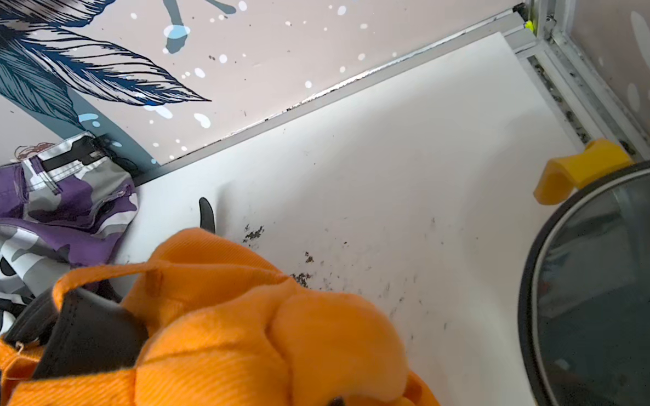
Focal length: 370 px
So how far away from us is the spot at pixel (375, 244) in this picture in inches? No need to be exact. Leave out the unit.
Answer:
15
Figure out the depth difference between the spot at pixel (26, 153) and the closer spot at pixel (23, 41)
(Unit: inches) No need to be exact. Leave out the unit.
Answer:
5
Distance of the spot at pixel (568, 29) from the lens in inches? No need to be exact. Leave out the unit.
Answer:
17
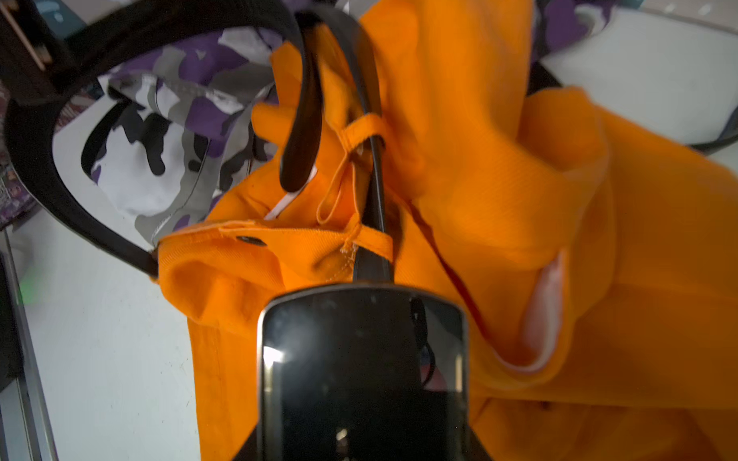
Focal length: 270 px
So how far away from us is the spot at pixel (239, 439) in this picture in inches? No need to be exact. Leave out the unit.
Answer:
8
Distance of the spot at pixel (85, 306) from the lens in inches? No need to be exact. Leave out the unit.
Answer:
12
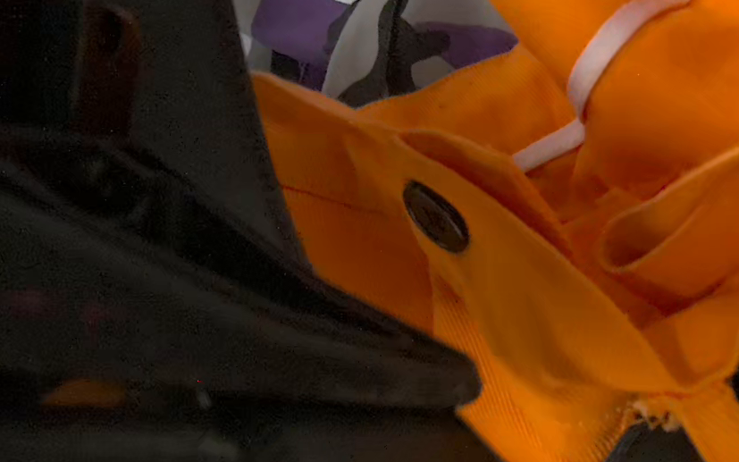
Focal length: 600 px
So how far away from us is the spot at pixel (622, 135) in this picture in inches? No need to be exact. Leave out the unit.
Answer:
7
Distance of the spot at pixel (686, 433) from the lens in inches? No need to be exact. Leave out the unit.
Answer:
4
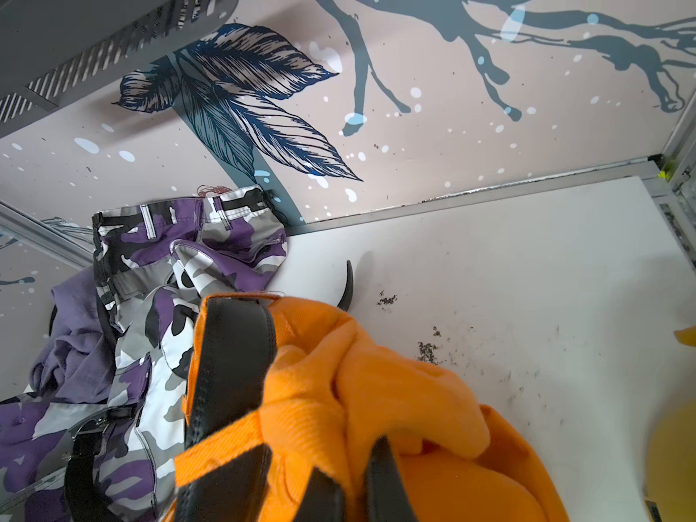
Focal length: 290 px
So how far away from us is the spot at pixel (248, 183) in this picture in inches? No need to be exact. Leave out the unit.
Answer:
21
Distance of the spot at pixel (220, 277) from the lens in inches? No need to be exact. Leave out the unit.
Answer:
18
